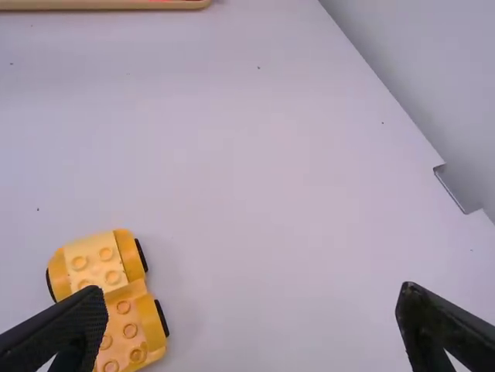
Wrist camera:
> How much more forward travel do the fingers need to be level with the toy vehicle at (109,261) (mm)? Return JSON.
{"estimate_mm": 84}
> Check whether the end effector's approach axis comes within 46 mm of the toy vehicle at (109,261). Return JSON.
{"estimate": false}
